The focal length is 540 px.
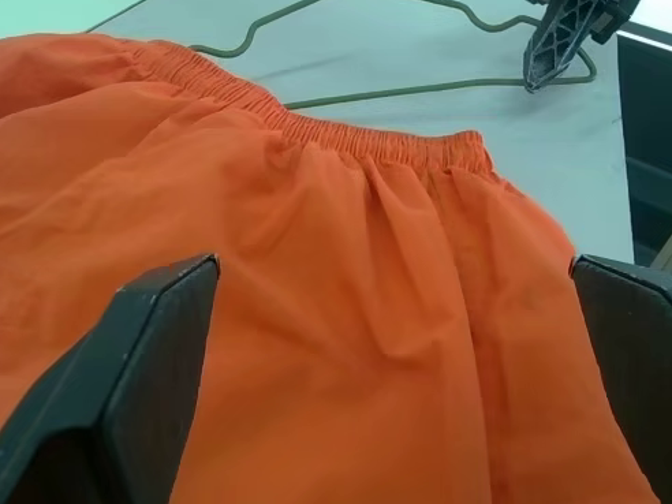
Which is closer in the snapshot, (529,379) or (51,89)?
(529,379)

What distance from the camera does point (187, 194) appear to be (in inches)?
9.46

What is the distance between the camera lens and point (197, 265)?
95mm

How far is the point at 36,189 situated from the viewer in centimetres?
25.7

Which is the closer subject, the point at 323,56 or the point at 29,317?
the point at 29,317

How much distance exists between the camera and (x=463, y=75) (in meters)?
0.387

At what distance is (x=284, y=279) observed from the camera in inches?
8.47

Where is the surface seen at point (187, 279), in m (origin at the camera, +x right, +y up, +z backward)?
(-0.024, -0.004, -0.088)

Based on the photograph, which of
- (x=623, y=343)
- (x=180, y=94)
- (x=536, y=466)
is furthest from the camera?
(x=180, y=94)

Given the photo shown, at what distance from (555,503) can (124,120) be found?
266 mm

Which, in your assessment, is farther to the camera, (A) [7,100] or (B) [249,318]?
(A) [7,100]

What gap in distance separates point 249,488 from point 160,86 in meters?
0.243

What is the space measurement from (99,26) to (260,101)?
17.9 centimetres

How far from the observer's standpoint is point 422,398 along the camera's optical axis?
0.177 meters

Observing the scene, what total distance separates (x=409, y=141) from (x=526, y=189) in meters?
0.070

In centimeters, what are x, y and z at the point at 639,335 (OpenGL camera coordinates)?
(4.6, -1.3, -8.1)

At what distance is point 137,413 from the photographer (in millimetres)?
66

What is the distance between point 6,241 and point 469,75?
12.27 inches

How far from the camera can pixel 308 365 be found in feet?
0.624

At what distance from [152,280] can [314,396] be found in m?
0.110

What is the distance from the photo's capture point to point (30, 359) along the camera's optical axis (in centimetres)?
19.4

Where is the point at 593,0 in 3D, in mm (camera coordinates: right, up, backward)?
(163, 159, -334)

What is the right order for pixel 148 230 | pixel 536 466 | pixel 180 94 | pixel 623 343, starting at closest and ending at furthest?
pixel 623 343, pixel 536 466, pixel 148 230, pixel 180 94
